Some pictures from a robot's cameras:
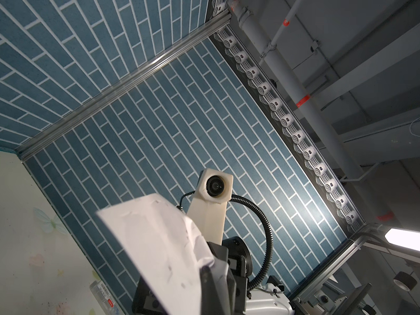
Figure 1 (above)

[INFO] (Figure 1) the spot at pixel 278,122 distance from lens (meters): 0.803
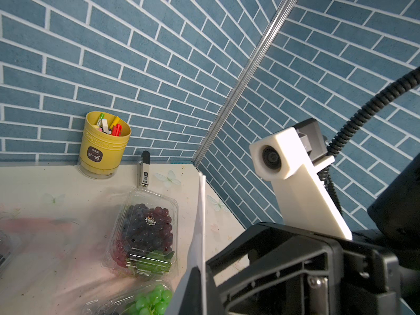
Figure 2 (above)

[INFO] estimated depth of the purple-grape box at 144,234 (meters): 0.370
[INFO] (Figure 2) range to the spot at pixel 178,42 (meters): 0.539
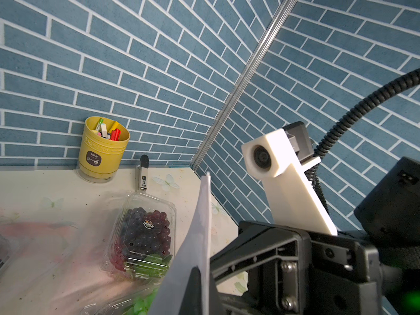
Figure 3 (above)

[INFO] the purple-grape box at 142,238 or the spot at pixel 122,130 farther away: spot at pixel 122,130
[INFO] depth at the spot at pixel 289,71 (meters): 0.727
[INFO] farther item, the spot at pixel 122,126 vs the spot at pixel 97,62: spot at pixel 122,126
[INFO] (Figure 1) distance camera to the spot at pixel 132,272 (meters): 0.600
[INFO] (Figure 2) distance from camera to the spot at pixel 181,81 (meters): 0.627
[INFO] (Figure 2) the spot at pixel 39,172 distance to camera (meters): 0.428
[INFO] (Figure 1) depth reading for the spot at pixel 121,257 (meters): 0.603
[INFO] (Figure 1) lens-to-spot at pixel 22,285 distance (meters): 0.327
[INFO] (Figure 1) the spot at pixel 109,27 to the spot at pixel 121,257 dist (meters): 0.689
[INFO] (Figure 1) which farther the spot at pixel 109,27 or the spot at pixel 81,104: spot at pixel 81,104
